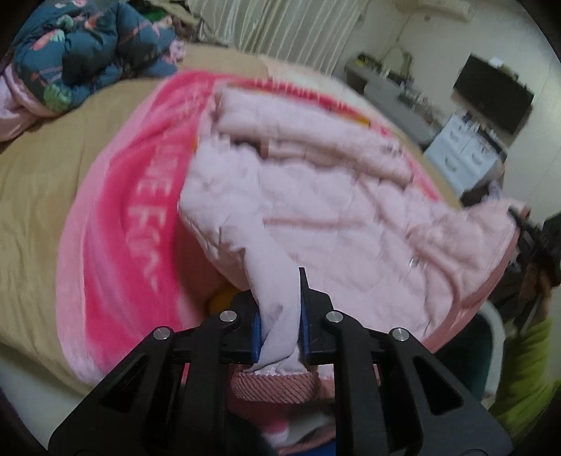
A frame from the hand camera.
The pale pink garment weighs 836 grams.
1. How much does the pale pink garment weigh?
836 grams
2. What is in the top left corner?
It is a bunched-up teal patterned quilt.
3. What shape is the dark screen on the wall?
Rectangular
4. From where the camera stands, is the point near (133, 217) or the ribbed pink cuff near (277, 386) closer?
ribbed pink cuff
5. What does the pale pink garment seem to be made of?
Soft fabric
